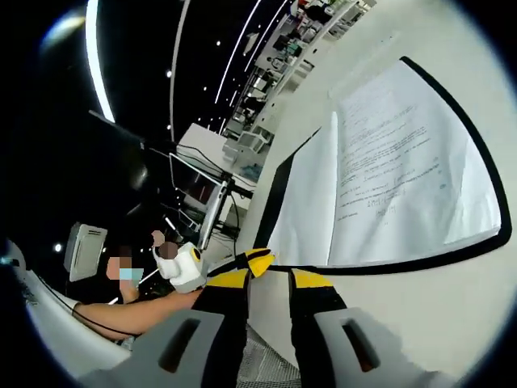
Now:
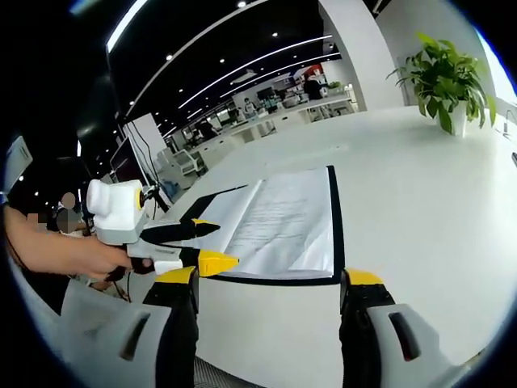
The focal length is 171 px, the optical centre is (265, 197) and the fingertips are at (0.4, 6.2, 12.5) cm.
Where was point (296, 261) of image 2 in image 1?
[452, 222]
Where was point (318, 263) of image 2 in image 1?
[484, 218]
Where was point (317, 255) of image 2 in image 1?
[478, 201]
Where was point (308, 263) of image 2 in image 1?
[470, 221]
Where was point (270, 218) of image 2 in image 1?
[377, 155]
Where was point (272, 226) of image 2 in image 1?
[387, 167]
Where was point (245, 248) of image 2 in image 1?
[363, 217]
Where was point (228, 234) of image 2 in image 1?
[328, 202]
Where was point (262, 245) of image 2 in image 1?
[386, 203]
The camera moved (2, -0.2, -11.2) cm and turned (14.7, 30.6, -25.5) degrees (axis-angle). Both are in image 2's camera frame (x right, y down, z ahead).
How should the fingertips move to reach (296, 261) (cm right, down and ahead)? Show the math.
Match in image 1: (452, 222)
Lens distortion: too large to triangulate
Depth ~ 21.1 cm
Right of the camera ~ 4.0 cm
Down from the camera ~ 8.4 cm
From the fingertips = (right, down, depth) - fingertips = (4.0, 8.4, 21.1) - (0.4, 6.2, 12.5) = (3.6, 2.2, 8.6) cm
Would the fingertips close on that exact spot? no
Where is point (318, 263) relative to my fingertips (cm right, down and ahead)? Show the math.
Match in image 1: (484, 218)
Lens distortion: too large to triangulate
Depth ~ 19.3 cm
Right of the camera ~ 6.6 cm
Down from the camera ~ 8.2 cm
From the fingertips = (right, down, depth) - fingertips = (6.6, 8.2, 19.3) - (0.4, 6.2, 12.5) = (6.2, 2.0, 6.8) cm
Would the fingertips close on that exact spot? no
